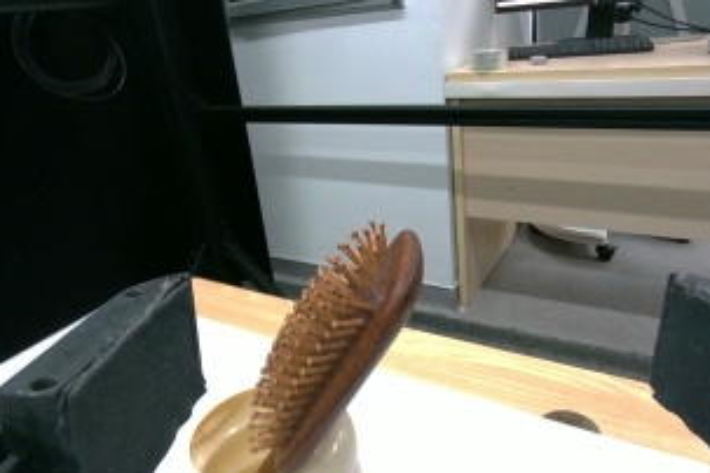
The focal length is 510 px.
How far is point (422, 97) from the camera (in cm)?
138.1
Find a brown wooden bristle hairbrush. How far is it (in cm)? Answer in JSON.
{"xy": [352, 307], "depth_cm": 20.4}
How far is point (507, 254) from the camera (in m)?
1.962
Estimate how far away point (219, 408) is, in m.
0.305
